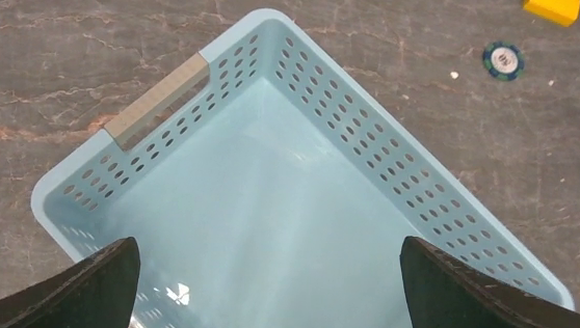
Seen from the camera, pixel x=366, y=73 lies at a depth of 41.4 cm.
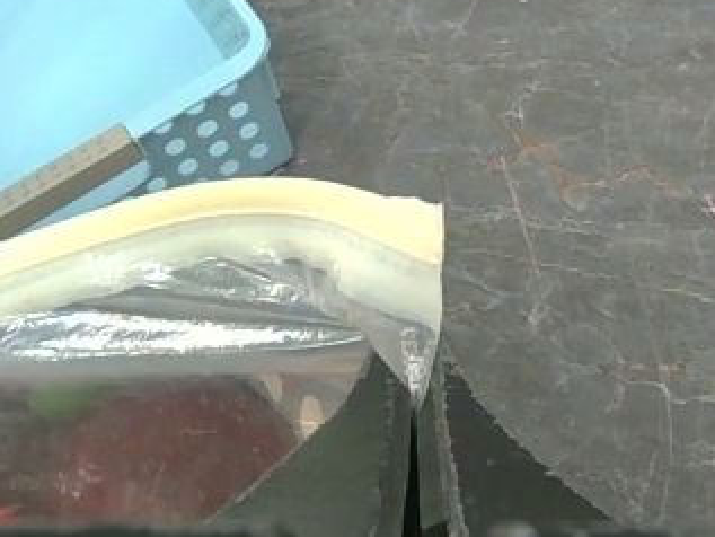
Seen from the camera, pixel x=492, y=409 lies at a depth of 37.4 cm.
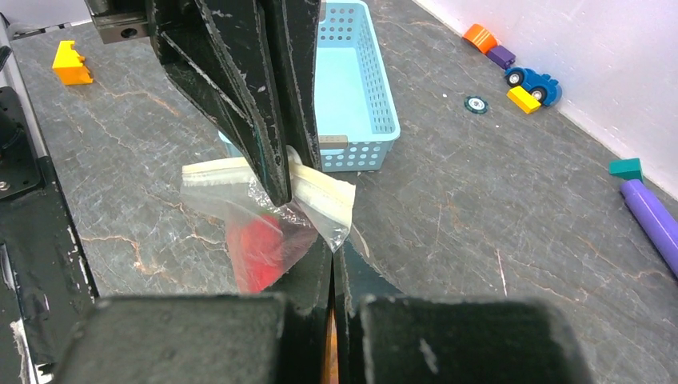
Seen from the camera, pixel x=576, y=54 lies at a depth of 54.7 cm.
